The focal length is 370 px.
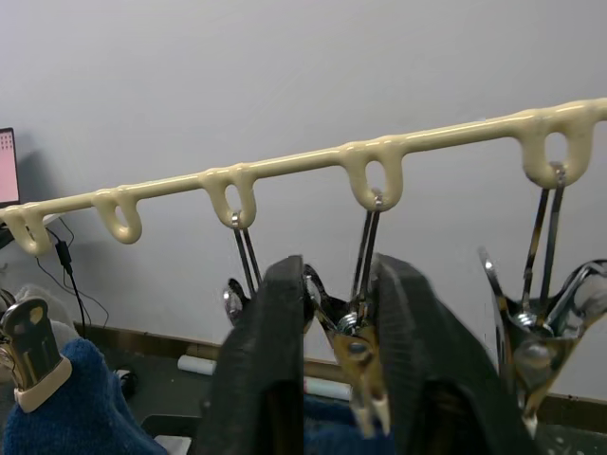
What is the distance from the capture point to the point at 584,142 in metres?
0.121

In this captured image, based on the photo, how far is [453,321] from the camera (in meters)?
0.072

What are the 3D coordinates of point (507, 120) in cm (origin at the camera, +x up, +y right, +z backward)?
(3.5, 6.8, -12.3)

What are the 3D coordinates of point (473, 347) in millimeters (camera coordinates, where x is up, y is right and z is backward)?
(-22, 31, -68)

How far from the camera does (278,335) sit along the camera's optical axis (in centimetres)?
6.7

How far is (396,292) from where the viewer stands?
0.261 ft

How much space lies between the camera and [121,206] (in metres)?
0.158

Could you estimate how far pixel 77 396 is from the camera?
170 millimetres

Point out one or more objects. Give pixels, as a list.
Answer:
- metal clip (356, 352)

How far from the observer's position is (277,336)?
0.067 metres

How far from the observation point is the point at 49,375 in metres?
0.168
